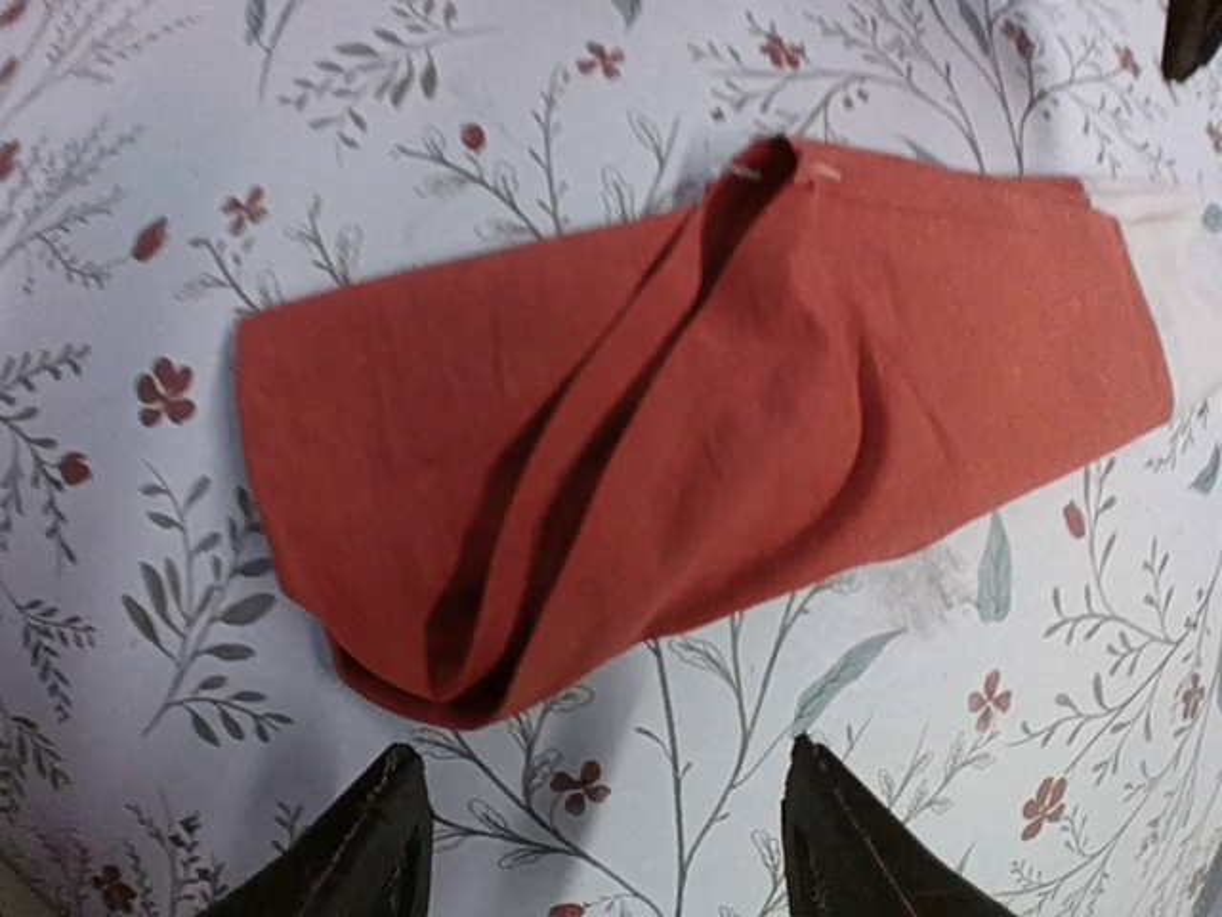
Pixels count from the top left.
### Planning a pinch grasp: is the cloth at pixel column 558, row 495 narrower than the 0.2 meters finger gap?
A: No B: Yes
B

